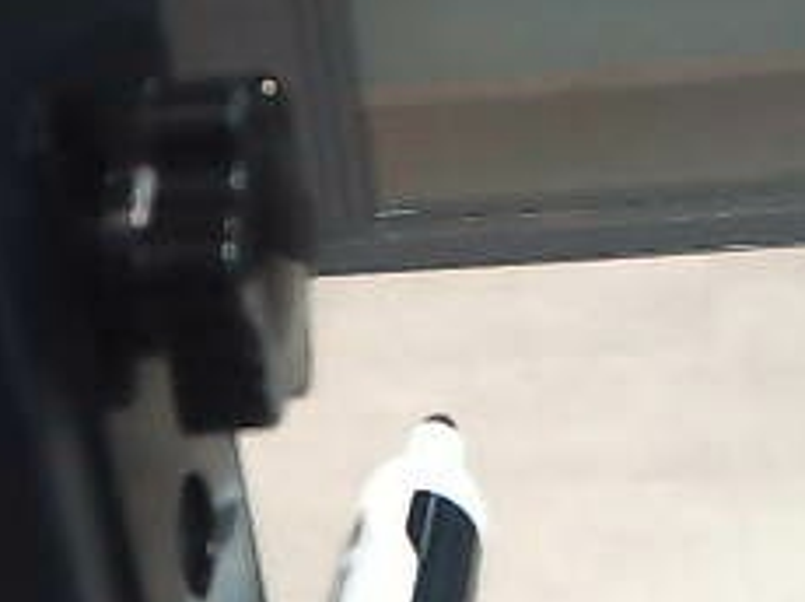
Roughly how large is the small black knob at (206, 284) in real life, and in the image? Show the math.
Real size ≈ 2.1 cm
Edge pixels: (206, 82), (206, 428)
Size in the image = 428 - 82 = 346 px
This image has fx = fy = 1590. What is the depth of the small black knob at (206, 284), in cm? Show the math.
Distance = focal length * real size / size in the image = 1590 * 2.1 / 346 = 9.7 cm
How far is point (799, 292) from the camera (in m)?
2.075
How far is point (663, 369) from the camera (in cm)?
193.0
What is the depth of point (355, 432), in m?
1.878
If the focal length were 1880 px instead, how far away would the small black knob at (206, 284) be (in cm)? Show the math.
Distance = focal length * real size / size in the image = 1880 * 2.1 / 346 = 11.4 cm
